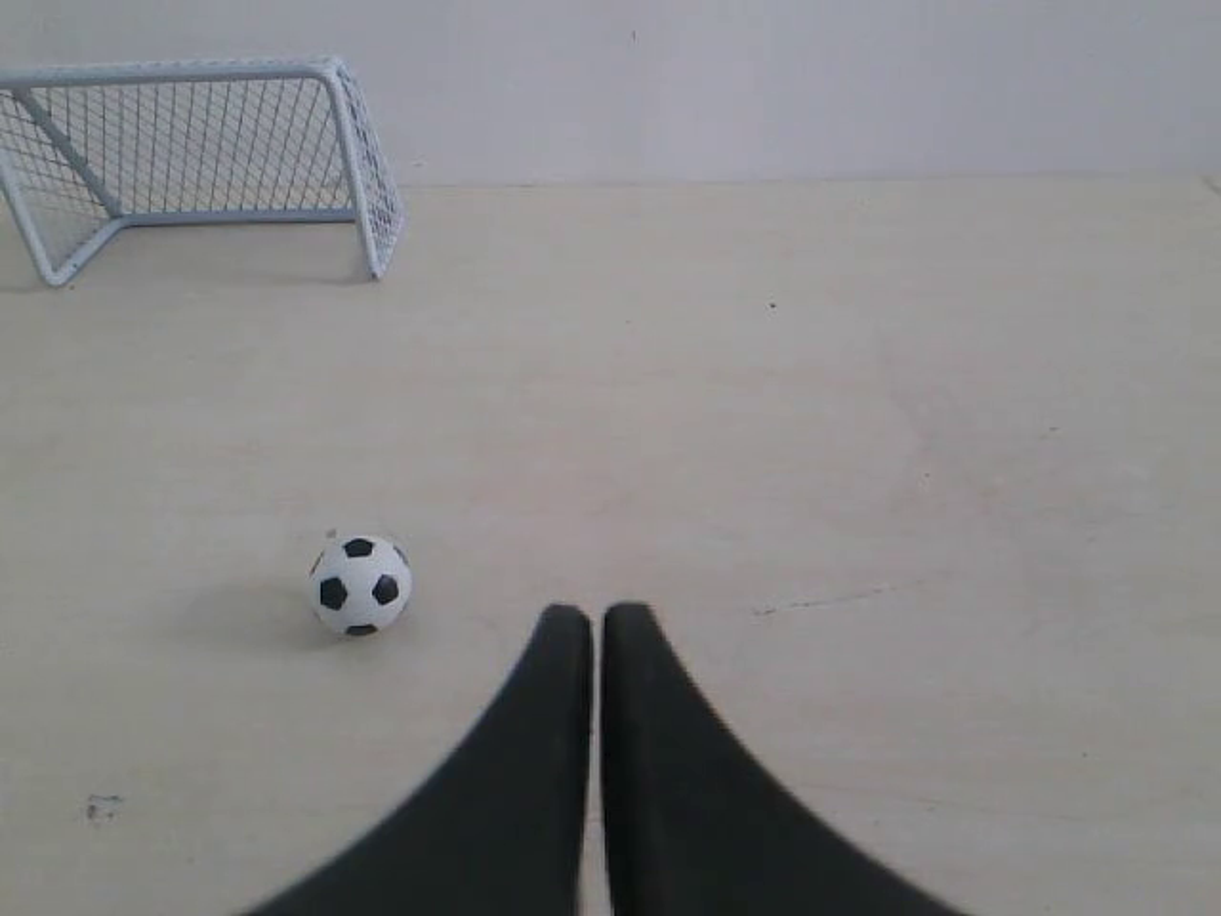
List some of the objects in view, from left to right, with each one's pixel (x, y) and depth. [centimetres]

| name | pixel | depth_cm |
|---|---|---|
| toy soccer goal | [88, 155] | 62.6 |
| black and white ball | [359, 586] | 32.5 |

